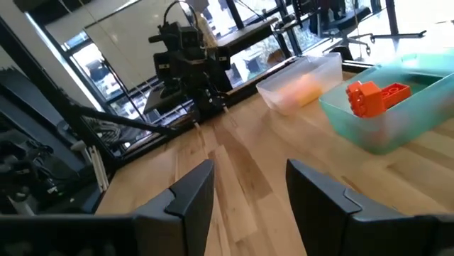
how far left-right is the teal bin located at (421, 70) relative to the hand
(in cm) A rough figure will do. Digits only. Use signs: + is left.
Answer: -31
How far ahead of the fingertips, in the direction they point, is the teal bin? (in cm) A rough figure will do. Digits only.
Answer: 30
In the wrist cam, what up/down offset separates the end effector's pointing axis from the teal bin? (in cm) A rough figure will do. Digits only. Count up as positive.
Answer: 1
